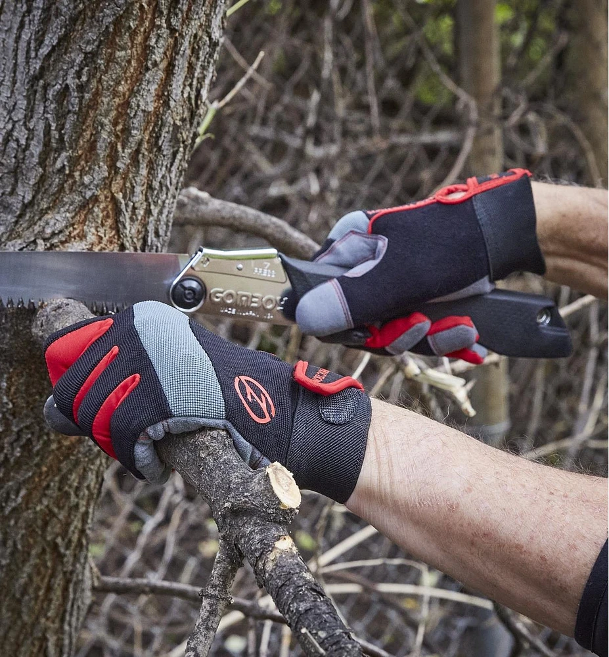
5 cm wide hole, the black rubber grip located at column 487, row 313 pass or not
Yep

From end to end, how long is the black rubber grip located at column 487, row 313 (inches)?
I'd say 8.2 in.

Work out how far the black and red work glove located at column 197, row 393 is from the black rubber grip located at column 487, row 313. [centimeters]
Approximately 27.2 cm.

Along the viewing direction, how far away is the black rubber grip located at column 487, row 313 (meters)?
Maybe 0.738 m.

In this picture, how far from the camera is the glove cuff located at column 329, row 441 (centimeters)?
The glove cuff located at column 329, row 441 sits about 58.4 cm away.

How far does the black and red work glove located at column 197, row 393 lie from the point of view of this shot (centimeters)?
It's 54.6 cm away.

